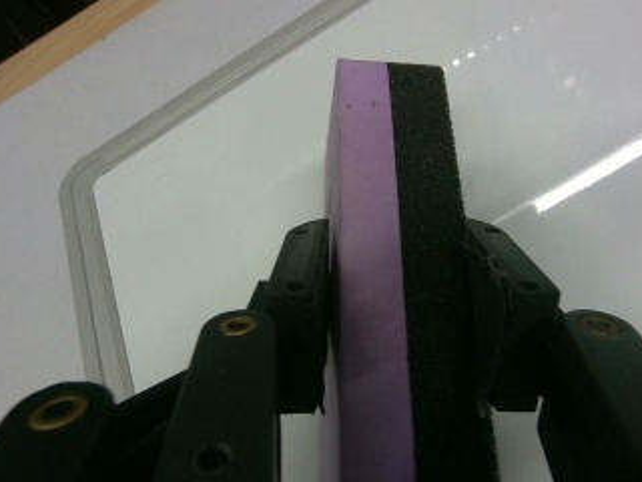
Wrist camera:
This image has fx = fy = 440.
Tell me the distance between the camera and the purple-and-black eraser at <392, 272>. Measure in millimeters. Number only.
87
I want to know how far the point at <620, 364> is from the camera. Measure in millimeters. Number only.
59
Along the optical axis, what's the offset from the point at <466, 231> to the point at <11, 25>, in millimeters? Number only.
1078
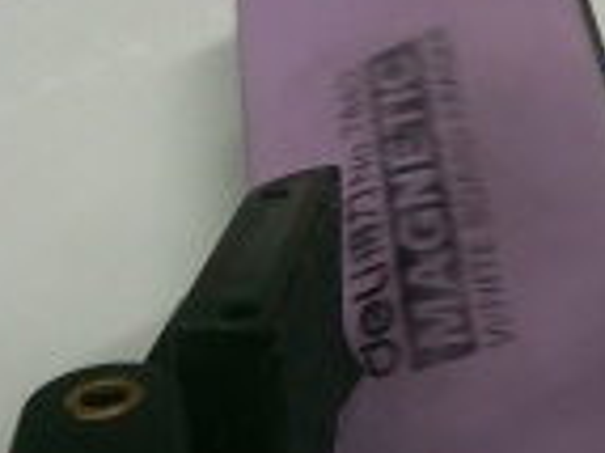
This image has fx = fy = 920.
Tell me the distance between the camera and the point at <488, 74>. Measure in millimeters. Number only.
124
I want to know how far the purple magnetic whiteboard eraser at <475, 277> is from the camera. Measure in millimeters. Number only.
106
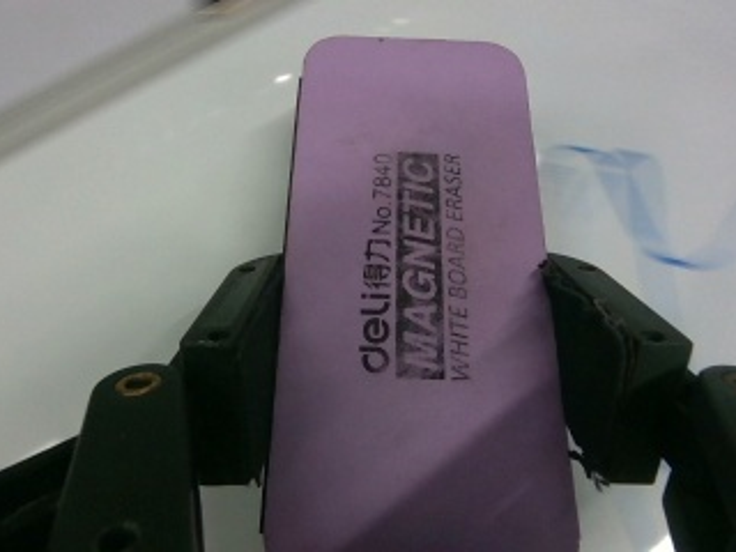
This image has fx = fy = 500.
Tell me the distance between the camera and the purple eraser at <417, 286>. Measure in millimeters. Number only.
84
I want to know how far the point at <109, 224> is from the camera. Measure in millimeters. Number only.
136
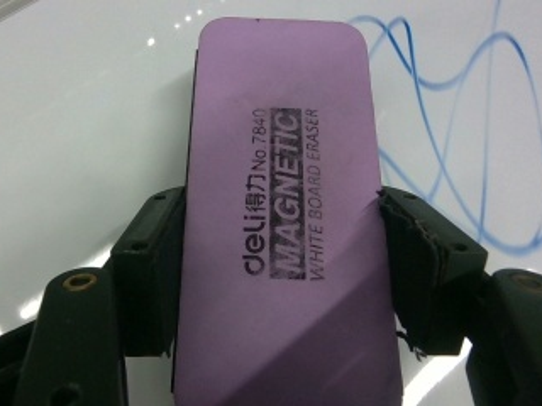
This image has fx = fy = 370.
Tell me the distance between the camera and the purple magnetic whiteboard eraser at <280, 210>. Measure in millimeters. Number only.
83
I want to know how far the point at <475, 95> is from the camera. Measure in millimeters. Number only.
143
